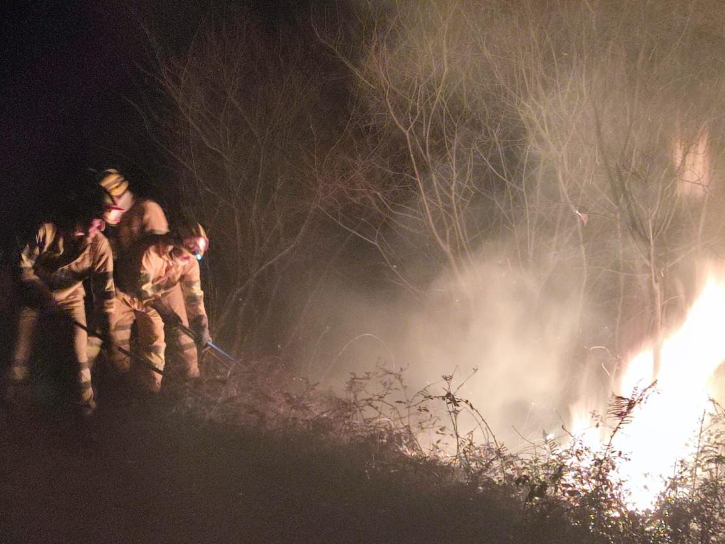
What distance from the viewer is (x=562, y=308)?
1156 centimetres

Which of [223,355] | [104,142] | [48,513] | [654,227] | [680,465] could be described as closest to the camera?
[48,513]

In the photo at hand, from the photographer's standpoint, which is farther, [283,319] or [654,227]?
[283,319]

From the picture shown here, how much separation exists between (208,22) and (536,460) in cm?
825

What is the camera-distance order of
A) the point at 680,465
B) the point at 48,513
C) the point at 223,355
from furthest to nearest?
1. the point at 223,355
2. the point at 680,465
3. the point at 48,513

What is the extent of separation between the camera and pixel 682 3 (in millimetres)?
8699

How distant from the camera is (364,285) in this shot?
13703 millimetres

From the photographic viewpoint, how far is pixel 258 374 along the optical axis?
286 inches

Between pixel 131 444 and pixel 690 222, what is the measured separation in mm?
8803

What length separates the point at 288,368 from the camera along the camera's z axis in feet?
33.8

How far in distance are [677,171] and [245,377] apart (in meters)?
6.68

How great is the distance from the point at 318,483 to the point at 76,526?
4.80 ft

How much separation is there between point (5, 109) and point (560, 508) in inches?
545

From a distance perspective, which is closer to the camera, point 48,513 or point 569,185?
point 48,513

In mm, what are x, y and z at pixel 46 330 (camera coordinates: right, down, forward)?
(-2505, 465, 5430)

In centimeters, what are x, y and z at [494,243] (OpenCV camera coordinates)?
(222, -47, 1157)

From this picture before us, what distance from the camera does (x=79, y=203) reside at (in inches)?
205

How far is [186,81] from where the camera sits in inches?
405

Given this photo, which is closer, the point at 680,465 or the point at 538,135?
the point at 680,465

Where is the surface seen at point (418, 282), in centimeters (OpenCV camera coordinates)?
(102, 19, 1247)

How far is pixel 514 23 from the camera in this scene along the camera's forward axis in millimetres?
9209

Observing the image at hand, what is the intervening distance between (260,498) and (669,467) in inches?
189

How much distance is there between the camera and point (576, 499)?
448cm
